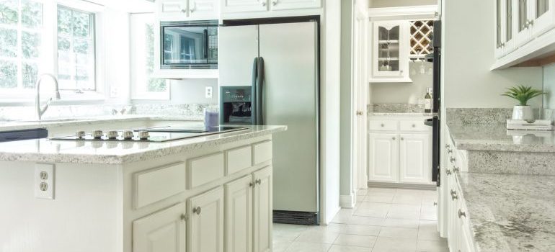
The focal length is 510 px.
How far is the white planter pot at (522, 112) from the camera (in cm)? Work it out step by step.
Edges: (512, 113), (533, 113)
Physical size ≈ 11.8 cm
Size in pixels = 533 - 512 = 21 px
Distance = focal length × physical size / size in pixels = 510 × 11.8 / 21 = 286.6 cm
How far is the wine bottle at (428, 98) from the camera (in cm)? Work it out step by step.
Edges: (428, 87), (427, 113)
Physical size ≈ 31.5 cm
Size in pixels = √((428 - 427)² + (113 - 87)²) = 26 px
Distance = focal length × physical size / size in pixels = 510 × 31.5 / 26 = 617.9 cm
